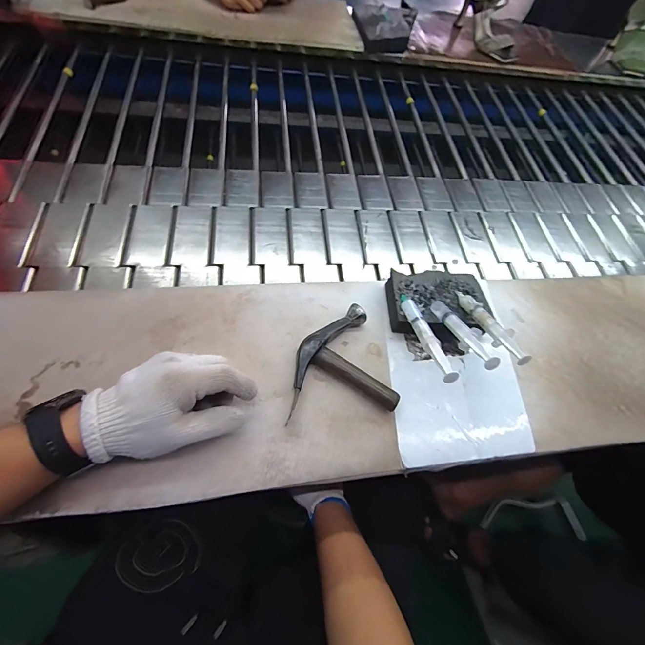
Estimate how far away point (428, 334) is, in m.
0.37
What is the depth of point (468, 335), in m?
0.37
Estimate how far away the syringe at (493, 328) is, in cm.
39.9
